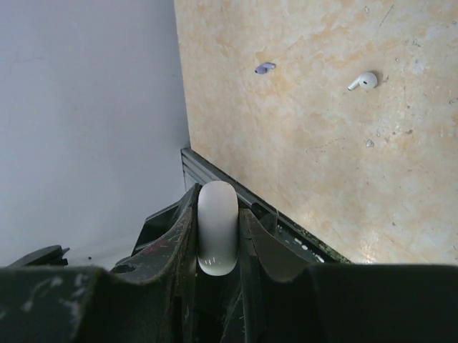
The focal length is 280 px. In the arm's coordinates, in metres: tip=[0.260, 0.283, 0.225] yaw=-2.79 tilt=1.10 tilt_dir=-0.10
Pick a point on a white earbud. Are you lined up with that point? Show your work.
White earbud: at (363, 80)
Spot straight below the gripper: (431, 143)
Gap right in the image ≈ -0.071 m
Gap up in the image ≈ 0.044 m
Image right, in the arm's axes = (cos(yaw), sin(yaw)) = (cos(-2.79), sin(-2.79)) = (-0.939, -0.344)
Image up, in the arm's axes = (-sin(yaw), cos(yaw)) = (0.344, -0.939)
Move = gap right × image right + gap up × image up = -0.071 × (-0.939, -0.344) + 0.044 × (0.344, -0.939) = (0.082, -0.017) m
Goal = tip + move = (0.260, 0.283) + (0.082, -0.017) = (0.342, 0.266) m
Distance to move = √(0.082² + (-0.017)²) = 0.084 m
Lined up (within 0.02 m)? 0.084 ≥ 0.02, so no
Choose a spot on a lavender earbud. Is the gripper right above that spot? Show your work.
Lavender earbud: at (263, 68)
Spot straight below the gripper: (431, 143)
Gap right in the image ≈ -0.239 m
Gap up in the image ≈ 0.037 m
Image right, in the arm's axes = (cos(yaw), sin(yaw)) = (cos(-2.79), sin(-2.79)) = (-0.939, -0.344)
Image up, in the arm's axes = (-sin(yaw), cos(yaw)) = (0.344, -0.939)
Move = gap right × image right + gap up × image up = -0.239 × (-0.939, -0.344) + 0.037 × (0.344, -0.939) = (0.237, 0.047) m
Goal = tip + move = (0.260, 0.283) + (0.237, 0.047) = (0.497, 0.330) m
Distance to move = √(0.237² + 0.047²) = 0.242 m
Lined up (within 0.02 m)? 0.242 ≥ 0.02, so no
